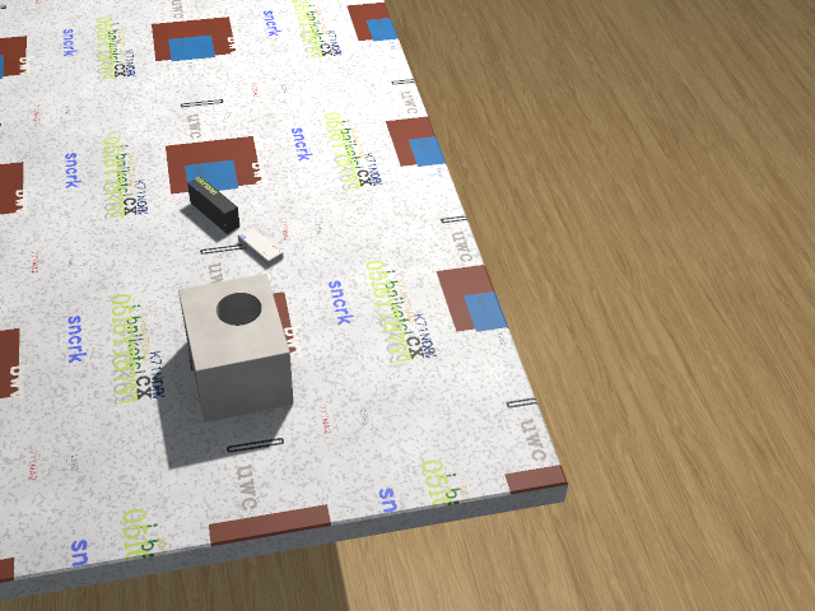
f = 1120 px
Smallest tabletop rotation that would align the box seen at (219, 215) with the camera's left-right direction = 47°
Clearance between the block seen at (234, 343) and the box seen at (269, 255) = 7.9cm
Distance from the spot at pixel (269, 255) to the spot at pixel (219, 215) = 7.2cm
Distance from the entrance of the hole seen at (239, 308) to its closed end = 2.8cm
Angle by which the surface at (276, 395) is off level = 90°
